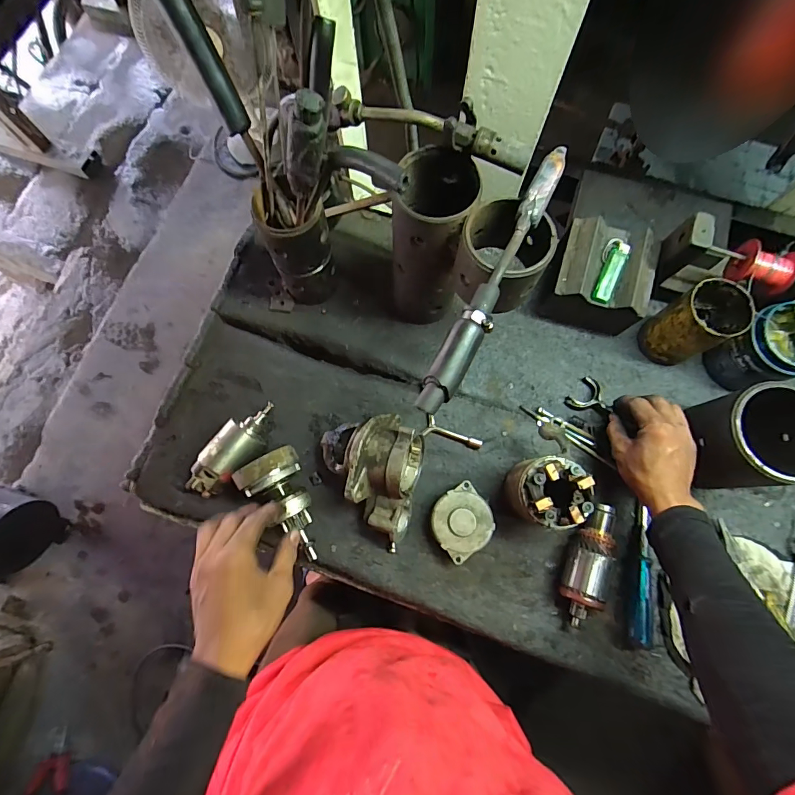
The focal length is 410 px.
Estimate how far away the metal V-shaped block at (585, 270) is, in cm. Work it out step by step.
Edge pixels: (601, 217), (574, 328)
Physical size across the view ≈ 15.9 cm
Apparent size = √((601 - 574)² + (328 - 217)²) = 114 px
Depth = focal length × physical size / apparent size = 410 × 15.9 / 114 = 57.2 cm
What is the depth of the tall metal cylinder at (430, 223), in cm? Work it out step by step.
Edge pixels: (446, 146), (410, 322)
Physical size across the view ≈ 21.8 cm
Apparent size = √((446 - 410)² + (322 - 146)²) = 180 px
Depth = focal length × physical size / apparent size = 410 × 21.8 / 180 = 49.7 cm
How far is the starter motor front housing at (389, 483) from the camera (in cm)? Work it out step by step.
Edge pixels: (396, 415), (370, 527)
Physical size across the view ≈ 14.6 cm
Apparent size = √((396 - 370)² + (527 - 415)²) = 115 px
Depth = focal length × physical size / apparent size = 410 × 14.6 / 115 = 52.1 cm
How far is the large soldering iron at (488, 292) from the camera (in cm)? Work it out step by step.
Edge pixels: (566, 153), (424, 413)
Physical size across the view ≈ 26.2 cm
Apparent size = √((566 - 424)² + (413 - 153)²) = 296 px
Depth = focal length × physical size / apparent size = 410 × 26.2 / 296 = 36.3 cm
